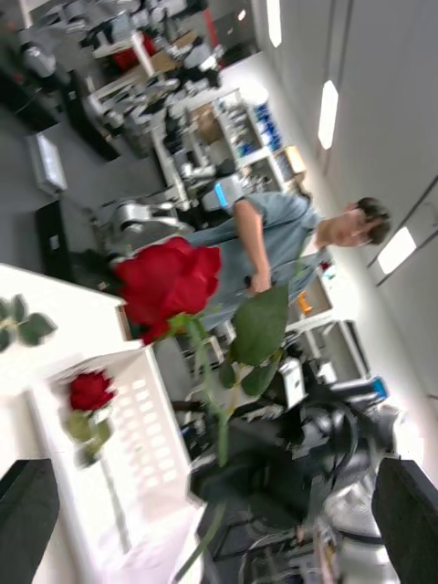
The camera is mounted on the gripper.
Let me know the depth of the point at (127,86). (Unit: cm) About 384.2 centimeters.
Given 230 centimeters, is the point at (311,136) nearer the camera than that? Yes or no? no
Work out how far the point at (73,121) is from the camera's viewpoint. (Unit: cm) Depth: 325.0 centimeters.
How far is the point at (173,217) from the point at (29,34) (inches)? About 57.5 inches.
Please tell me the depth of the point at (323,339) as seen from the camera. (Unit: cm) 524.3 centimeters.
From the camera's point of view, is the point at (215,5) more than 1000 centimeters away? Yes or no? no
